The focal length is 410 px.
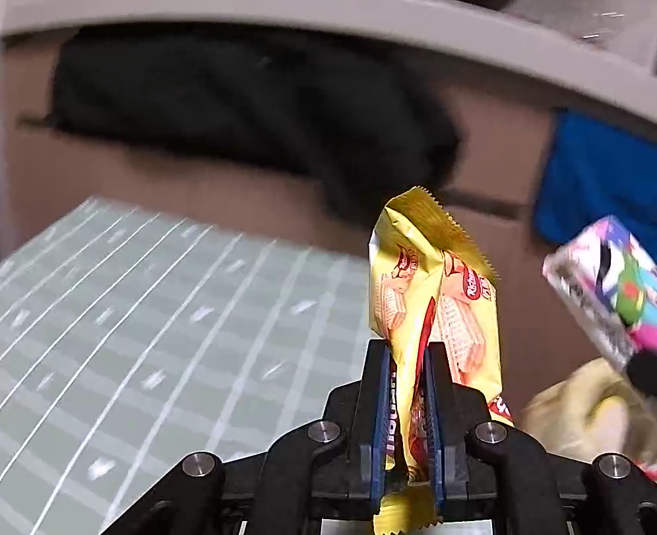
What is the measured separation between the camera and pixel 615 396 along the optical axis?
392mm

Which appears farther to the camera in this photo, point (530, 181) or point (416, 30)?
point (530, 181)

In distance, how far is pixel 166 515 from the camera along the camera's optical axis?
0.059 metres

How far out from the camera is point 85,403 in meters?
0.278

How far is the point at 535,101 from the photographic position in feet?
1.280

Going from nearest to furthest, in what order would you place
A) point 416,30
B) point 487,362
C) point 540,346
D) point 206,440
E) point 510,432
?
point 510,432, point 487,362, point 206,440, point 416,30, point 540,346

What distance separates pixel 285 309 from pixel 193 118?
0.264m

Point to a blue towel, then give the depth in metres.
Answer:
(627, 209), 0.408 metres

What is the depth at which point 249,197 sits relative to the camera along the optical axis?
52.8cm

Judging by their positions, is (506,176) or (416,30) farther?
(506,176)

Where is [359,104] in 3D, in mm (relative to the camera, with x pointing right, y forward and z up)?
(29, 415, 176)

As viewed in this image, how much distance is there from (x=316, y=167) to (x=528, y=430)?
1.202ft

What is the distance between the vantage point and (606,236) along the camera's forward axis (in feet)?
0.460

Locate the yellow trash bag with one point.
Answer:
(601,414)

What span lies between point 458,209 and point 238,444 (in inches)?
14.35

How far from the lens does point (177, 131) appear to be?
0.480 meters

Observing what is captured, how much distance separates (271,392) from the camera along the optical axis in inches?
12.86

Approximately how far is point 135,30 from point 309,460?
0.590 m

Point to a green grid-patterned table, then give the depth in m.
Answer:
[106,328], 0.356 m

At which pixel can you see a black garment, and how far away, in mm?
(245, 117), 455 mm

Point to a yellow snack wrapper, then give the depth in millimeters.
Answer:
[436, 288], 122 millimeters

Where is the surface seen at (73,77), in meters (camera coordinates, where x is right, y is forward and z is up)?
(-0.412, 0.488, 0.277)
